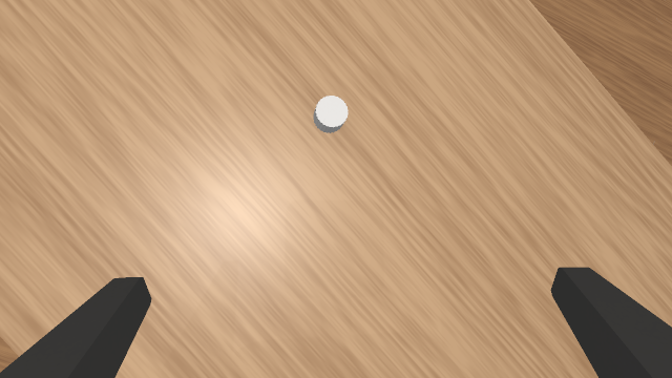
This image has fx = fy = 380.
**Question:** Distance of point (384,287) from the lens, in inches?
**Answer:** Point (384,287) sits about 7.9 inches away.

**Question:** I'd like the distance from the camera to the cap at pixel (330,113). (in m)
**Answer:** Looks like 0.194 meters.

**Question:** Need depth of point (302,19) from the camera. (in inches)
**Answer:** Somewhere near 8.2 inches.

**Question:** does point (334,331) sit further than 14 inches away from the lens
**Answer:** No

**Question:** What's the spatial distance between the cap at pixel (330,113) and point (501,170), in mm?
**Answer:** It's about 104 millimeters.

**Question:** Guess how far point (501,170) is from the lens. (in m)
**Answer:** Point (501,170) sits about 0.219 meters away.

